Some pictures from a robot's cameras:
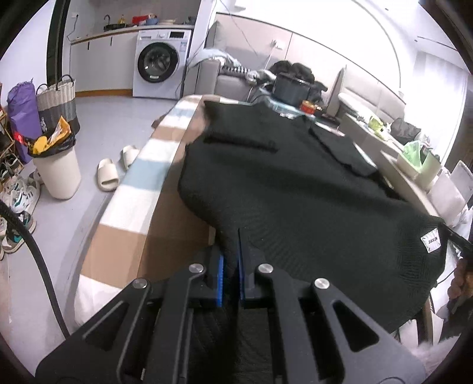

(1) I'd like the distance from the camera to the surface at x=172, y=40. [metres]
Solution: 1.816
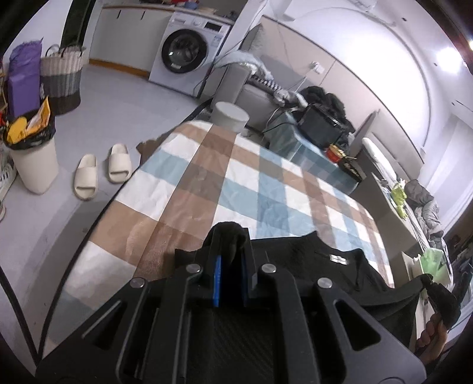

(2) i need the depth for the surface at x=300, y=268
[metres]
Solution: 0.269
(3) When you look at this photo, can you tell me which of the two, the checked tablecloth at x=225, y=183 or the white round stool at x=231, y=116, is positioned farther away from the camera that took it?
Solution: white round stool
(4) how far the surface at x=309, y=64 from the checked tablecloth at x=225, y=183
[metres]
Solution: 2.728
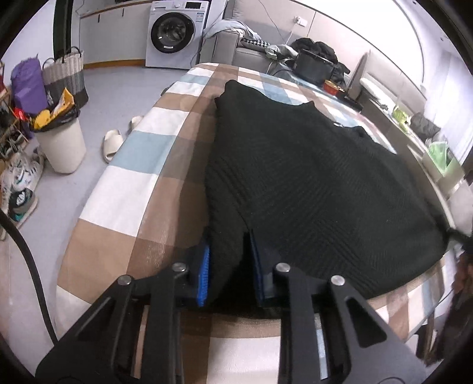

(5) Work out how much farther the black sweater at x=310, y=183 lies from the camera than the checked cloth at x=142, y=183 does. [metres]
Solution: 0.040
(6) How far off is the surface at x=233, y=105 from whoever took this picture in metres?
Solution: 0.266
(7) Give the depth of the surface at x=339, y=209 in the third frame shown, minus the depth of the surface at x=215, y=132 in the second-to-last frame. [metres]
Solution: -0.276
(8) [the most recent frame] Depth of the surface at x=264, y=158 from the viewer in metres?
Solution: 0.221
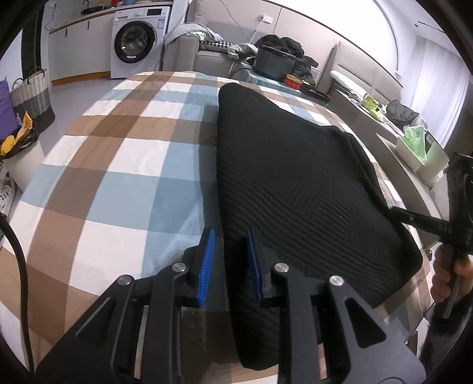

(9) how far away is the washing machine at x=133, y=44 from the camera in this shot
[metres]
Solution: 1.646
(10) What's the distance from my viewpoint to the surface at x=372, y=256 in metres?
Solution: 0.163
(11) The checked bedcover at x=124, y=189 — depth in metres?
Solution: 0.173
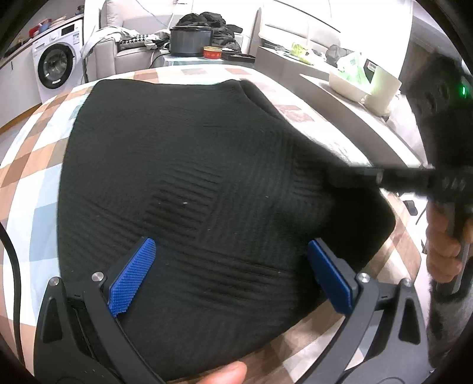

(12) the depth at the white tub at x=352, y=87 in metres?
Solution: 0.358
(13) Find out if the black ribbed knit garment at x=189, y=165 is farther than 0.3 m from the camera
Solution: nope
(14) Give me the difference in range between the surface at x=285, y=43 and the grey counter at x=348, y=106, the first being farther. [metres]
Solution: 1.776
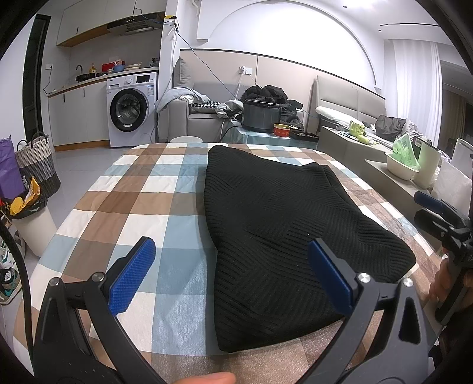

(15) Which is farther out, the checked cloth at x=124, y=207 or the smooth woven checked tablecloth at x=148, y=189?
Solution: smooth woven checked tablecloth
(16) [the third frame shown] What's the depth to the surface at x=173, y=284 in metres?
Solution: 0.068
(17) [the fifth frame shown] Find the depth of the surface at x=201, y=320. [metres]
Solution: 0.091
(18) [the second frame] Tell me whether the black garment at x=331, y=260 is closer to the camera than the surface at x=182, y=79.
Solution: yep
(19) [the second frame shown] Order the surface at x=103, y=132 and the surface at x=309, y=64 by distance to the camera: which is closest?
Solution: surface at x=103, y=132
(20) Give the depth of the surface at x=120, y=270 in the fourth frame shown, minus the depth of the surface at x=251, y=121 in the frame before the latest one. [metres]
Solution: -0.117
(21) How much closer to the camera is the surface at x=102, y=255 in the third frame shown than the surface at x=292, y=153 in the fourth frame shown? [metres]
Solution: 0.131
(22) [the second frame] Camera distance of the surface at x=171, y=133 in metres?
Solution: 0.388
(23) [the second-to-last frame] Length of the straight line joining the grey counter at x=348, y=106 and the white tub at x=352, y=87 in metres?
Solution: 0.077
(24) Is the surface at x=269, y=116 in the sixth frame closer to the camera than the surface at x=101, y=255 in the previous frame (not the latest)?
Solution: nope
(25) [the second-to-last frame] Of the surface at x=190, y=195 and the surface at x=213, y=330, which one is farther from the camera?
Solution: surface at x=190, y=195
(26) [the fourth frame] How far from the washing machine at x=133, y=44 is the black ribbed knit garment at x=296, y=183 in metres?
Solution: 2.756
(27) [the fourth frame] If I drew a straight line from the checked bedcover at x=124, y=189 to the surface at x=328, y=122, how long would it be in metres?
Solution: 0.545
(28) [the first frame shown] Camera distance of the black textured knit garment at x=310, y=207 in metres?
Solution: 0.310
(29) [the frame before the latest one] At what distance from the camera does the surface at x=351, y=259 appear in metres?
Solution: 0.133
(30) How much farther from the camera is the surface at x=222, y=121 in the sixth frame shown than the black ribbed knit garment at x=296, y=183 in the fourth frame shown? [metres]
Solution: 2.024
